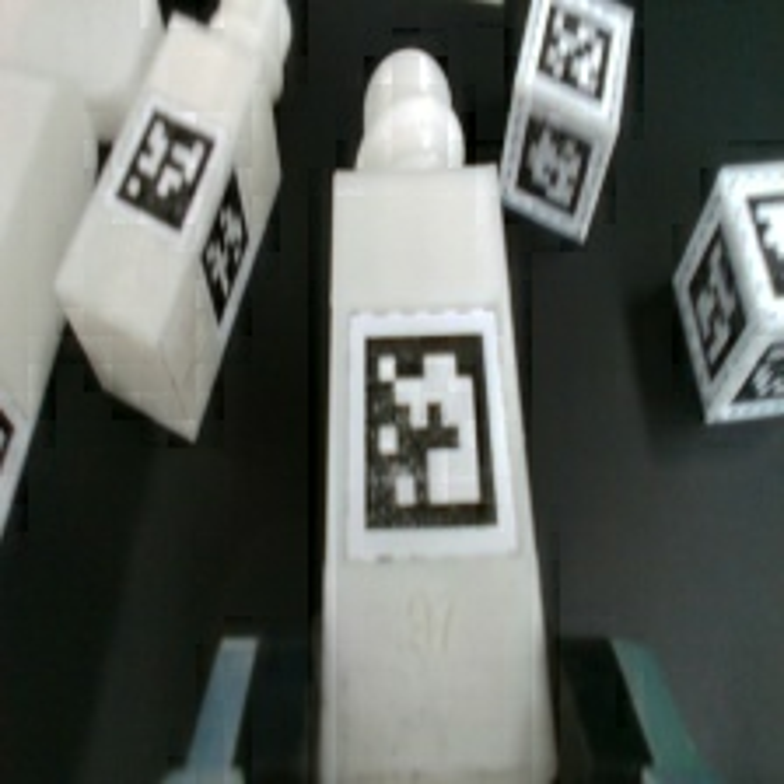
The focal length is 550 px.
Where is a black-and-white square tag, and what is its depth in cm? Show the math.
Pixel: (166, 173)
Edges: (133, 154), (197, 182)
Size in pixels = √((197 − 133)² + (182 − 154)²) = 70 px
True size ≈ 1.8 cm
Distance = focal length × true size ÷ size in pixels = 550 × 1.8 ÷ 70 = 14.1 cm
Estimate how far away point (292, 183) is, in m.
0.19
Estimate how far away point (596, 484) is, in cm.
16.1
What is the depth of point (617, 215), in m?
0.19
